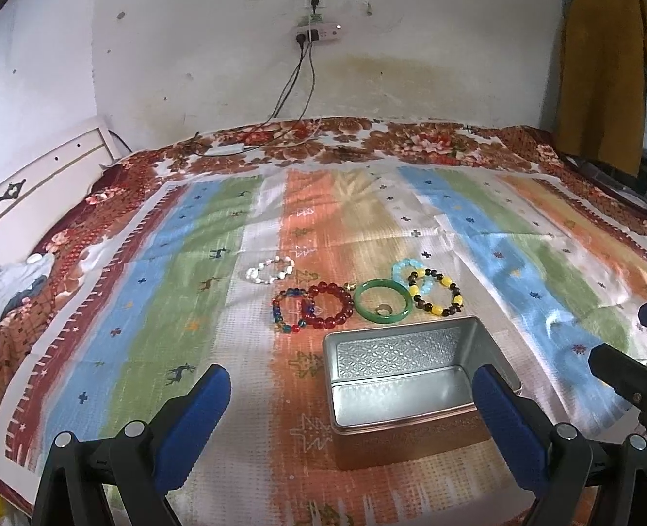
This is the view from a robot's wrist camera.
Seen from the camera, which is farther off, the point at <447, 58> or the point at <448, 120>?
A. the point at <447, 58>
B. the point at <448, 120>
B
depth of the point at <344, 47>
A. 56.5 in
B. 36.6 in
B
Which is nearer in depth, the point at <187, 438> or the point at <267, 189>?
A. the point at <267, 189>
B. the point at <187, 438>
B
